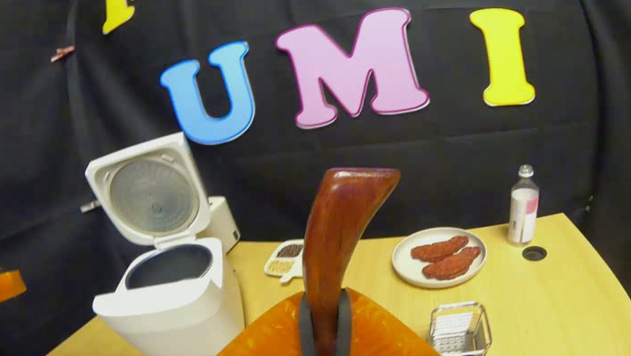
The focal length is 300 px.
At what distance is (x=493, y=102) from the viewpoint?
0.62 meters

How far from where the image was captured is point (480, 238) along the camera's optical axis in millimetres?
537

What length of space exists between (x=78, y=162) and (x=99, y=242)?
1.322ft

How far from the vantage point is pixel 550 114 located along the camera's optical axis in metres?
0.59

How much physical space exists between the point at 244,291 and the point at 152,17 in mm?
986

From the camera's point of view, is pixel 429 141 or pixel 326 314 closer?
pixel 326 314

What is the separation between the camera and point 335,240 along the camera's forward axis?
4.32 inches

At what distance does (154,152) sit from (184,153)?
0.06 m

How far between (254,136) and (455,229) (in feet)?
1.98

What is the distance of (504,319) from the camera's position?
32.8cm

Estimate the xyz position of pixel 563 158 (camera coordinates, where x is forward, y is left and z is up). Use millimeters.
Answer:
(611, -733, 54)

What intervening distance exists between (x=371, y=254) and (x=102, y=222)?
1.05 meters

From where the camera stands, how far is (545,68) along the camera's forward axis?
54.6 centimetres

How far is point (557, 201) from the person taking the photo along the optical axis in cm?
65.6

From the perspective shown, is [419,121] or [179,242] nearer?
[179,242]

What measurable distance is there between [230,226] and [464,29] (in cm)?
91.6

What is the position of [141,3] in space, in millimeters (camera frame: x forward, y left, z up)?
(679, 615, 674)

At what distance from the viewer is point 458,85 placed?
633 millimetres

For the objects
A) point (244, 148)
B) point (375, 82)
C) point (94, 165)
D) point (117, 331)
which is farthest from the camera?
point (244, 148)

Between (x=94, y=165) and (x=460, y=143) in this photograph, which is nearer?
(x=94, y=165)

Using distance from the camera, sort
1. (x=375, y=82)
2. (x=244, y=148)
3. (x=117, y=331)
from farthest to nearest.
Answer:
(x=244, y=148)
(x=375, y=82)
(x=117, y=331)

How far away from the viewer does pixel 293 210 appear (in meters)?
0.87

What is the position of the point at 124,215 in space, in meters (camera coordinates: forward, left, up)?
(0.534, 0.424, -0.101)
